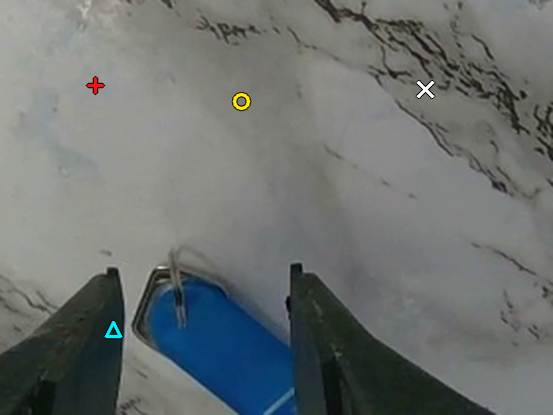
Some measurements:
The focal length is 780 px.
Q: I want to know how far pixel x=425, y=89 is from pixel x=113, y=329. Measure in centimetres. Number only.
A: 7.5
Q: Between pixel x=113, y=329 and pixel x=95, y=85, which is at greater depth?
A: pixel x=95, y=85
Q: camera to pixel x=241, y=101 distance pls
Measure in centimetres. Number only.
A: 16.0
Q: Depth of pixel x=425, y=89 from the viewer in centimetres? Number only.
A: 15.3
